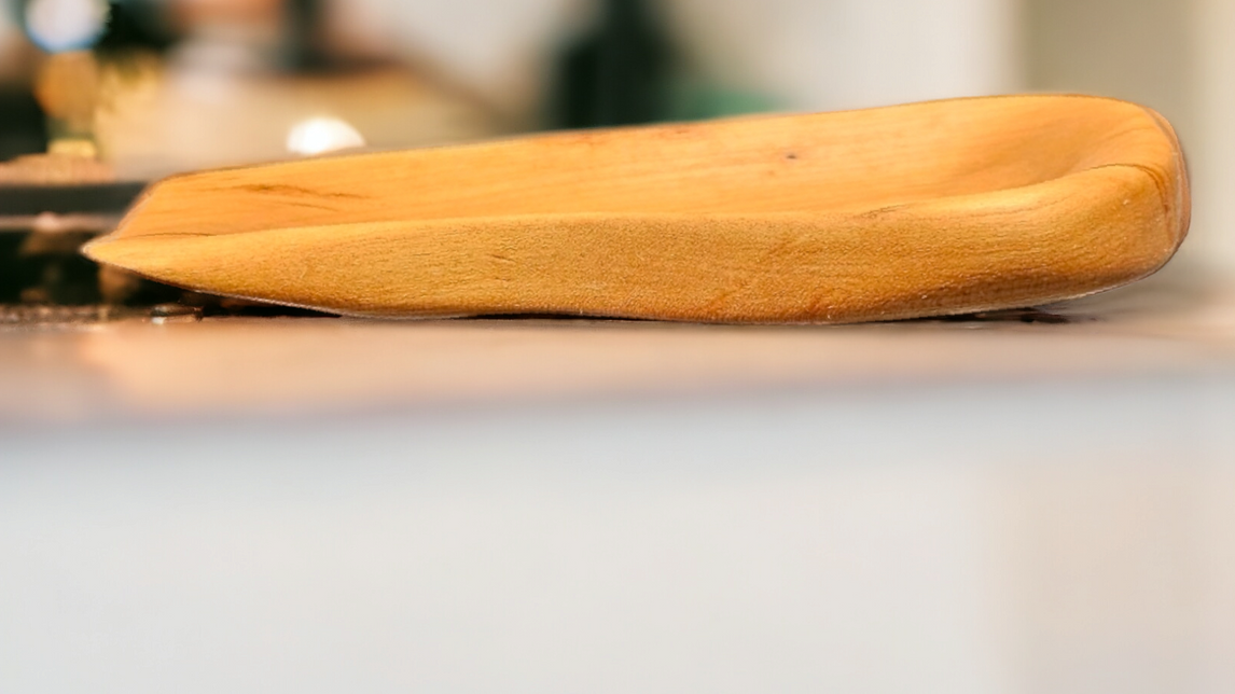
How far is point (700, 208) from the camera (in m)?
0.292
